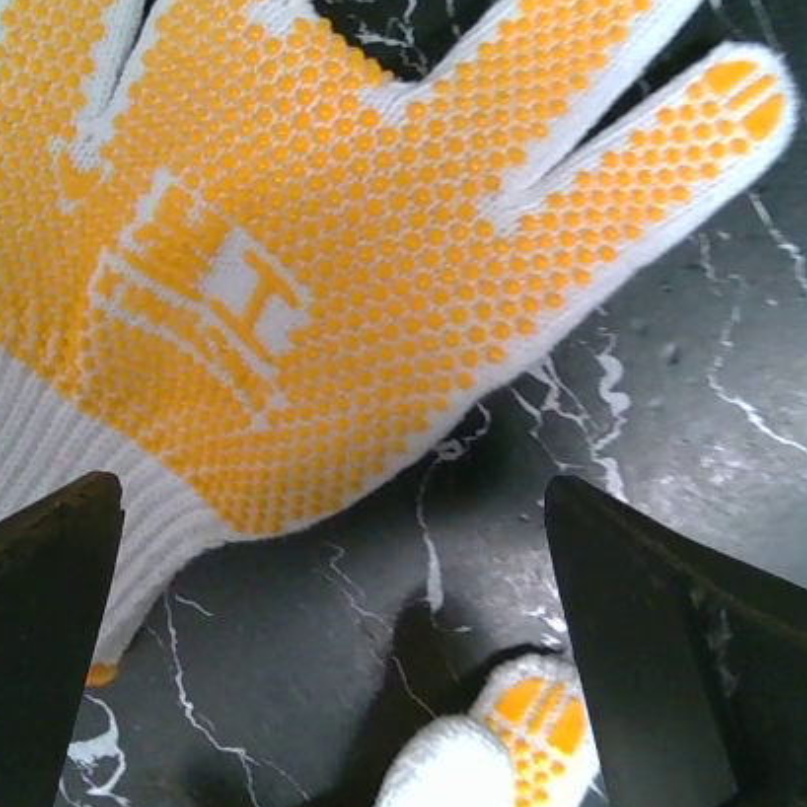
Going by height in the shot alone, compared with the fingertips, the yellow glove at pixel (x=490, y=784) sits lower.
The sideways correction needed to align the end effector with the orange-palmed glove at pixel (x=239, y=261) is 1.8 centimeters left.
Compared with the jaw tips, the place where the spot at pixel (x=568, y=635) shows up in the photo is lower.
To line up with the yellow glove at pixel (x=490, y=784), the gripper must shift right.
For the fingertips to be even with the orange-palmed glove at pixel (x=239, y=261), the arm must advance 3.6 centimeters.
